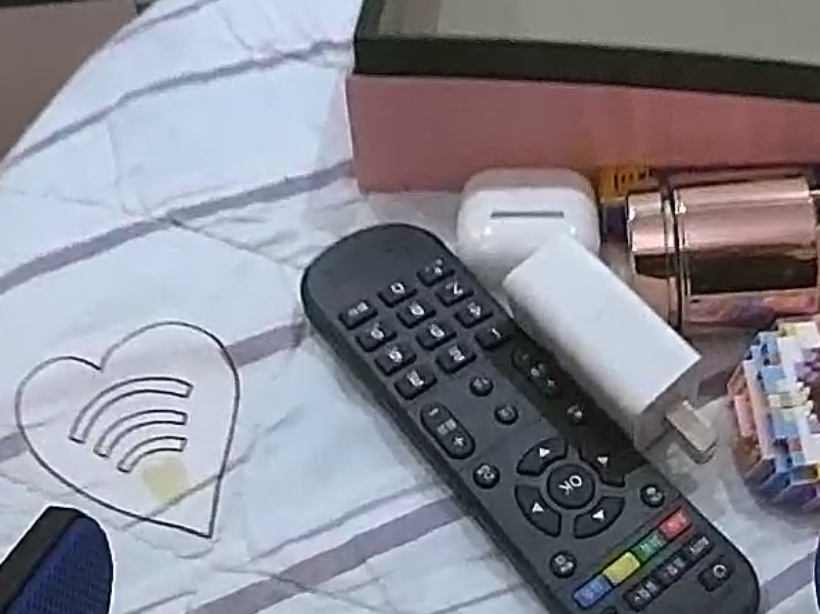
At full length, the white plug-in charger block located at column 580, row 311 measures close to seven centimetres.
